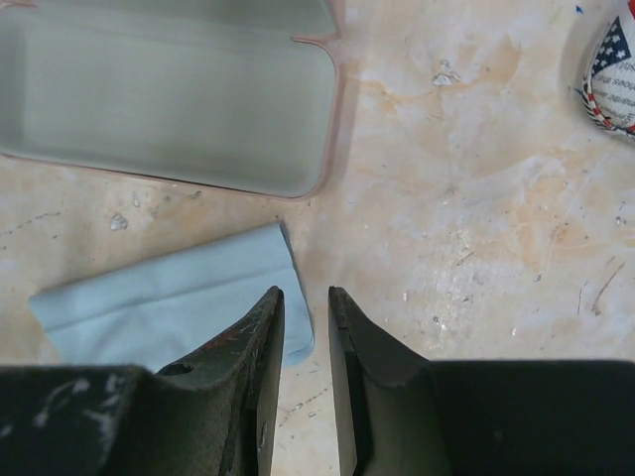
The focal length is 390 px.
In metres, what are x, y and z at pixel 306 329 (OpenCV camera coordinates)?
(-0.006, 0.043, 0.191)

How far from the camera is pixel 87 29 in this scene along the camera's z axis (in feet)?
0.61

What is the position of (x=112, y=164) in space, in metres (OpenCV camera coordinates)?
(-0.102, -0.038, 0.192)

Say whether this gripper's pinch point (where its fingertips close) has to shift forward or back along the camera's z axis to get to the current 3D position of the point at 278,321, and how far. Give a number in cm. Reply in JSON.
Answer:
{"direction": "back", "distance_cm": 1.8}

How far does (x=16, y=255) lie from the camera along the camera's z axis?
0.20 metres

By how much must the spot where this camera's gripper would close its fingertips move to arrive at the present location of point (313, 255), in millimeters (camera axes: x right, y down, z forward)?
(2, -13, 39)

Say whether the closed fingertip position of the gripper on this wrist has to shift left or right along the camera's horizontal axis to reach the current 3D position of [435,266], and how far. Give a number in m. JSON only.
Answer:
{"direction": "right", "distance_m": 0.059}

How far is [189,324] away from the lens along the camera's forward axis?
0.20 meters

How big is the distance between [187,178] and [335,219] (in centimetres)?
7.5

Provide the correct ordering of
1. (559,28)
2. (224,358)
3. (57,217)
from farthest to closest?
1. (57,217)
2. (559,28)
3. (224,358)

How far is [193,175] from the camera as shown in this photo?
18.9 centimetres

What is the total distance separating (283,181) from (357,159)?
3.7cm

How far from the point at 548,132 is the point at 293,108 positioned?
0.12 metres

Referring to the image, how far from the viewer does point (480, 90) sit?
0.569 feet

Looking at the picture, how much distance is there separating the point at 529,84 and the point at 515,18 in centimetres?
3.0

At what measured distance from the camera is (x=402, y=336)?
7.37 inches

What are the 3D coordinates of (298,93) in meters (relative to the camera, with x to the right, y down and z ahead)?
(-0.009, -0.069, 0.181)

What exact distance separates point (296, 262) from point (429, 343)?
0.07 metres

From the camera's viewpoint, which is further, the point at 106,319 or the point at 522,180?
the point at 106,319

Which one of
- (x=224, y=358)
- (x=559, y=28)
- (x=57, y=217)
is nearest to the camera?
(x=224, y=358)

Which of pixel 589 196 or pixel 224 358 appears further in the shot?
pixel 589 196

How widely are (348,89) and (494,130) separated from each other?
0.225 feet

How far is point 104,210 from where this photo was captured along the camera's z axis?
0.20 metres

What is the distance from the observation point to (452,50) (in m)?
0.17

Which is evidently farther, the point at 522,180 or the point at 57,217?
the point at 57,217

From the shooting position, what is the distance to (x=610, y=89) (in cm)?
15.4

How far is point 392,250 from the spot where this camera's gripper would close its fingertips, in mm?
55
